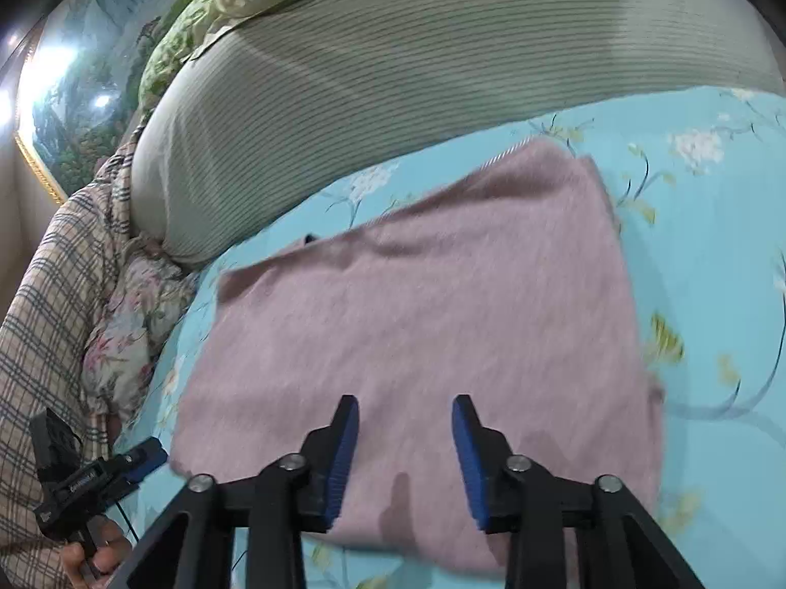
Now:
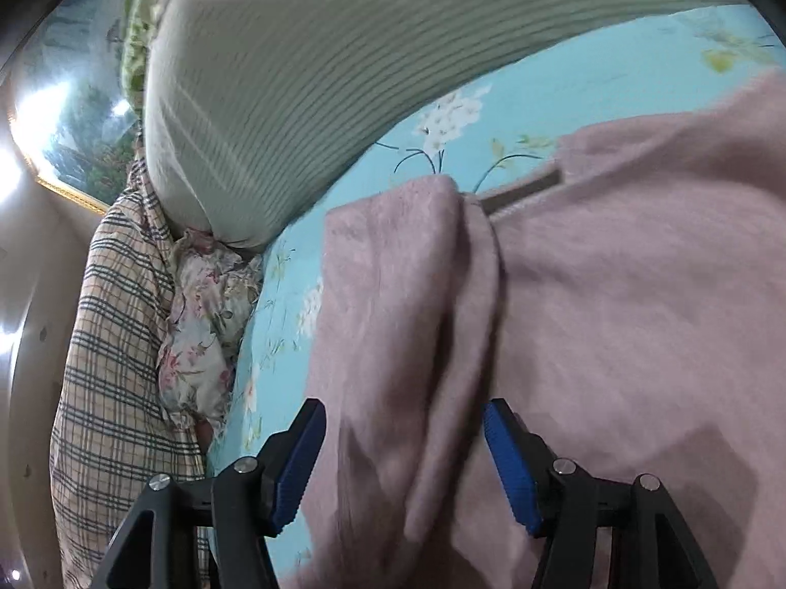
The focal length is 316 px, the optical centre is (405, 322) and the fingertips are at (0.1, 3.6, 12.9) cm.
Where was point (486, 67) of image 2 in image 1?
[401, 152]
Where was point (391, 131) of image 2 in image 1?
[330, 185]
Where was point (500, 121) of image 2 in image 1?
[398, 185]
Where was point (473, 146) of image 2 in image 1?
[378, 199]
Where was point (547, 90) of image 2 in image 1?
[429, 168]
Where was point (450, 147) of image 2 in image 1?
[364, 199]
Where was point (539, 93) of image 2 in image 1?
[424, 170]
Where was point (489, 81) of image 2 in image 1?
[399, 161]
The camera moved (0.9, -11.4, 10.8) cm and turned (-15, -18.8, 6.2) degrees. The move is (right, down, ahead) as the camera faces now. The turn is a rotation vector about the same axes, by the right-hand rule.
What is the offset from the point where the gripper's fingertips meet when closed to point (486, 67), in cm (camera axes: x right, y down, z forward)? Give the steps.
In image 1: (401, 152)
Lens distortion: too large to triangulate
Depth by eye ≈ 18.5 cm
Right of the camera ≈ 6.5 cm
Down from the camera ≈ -20.6 cm
Offset = (right, down, depth) − fingertips = (6.5, -20.6, 18.5) − (0.1, 3.6, 12.9) = (6.4, -24.2, 5.6) cm
Between the fingers? no
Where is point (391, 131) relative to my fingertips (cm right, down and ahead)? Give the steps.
In image 1: (330, 185)
Lens distortion: too large to triangulate
Depth by eye ≈ 26.3 cm
Right of the camera ≈ -1.4 cm
Down from the camera ≈ -18.5 cm
Offset = (right, down, depth) − fingertips = (-1.4, -18.5, 26.3) − (0.1, 3.6, 12.9) = (-1.5, -22.1, 13.4) cm
Between the fingers? no
